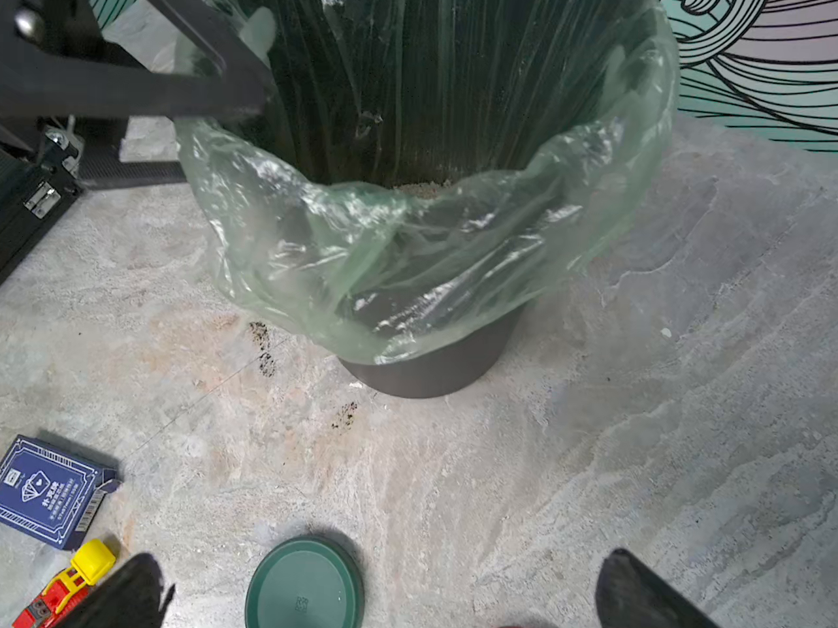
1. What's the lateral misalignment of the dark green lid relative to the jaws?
Left by 4.8 cm
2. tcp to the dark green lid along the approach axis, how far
13.4 cm
